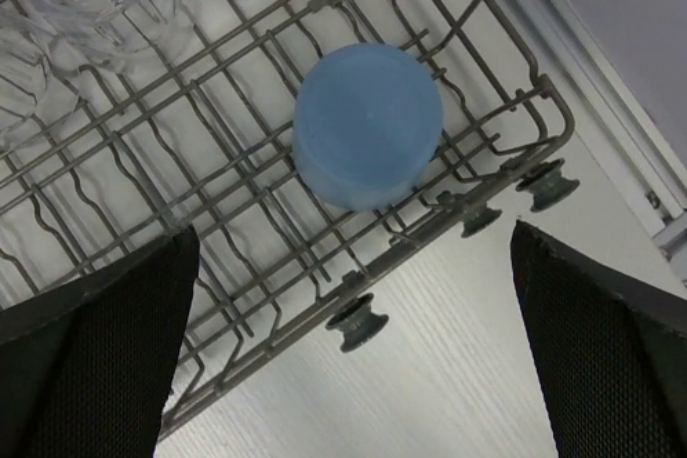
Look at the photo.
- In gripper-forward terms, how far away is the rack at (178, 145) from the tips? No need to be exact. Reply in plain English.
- About 15 centimetres along the axis.
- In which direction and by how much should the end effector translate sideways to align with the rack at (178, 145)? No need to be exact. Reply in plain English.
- 11 centimetres left, approximately.
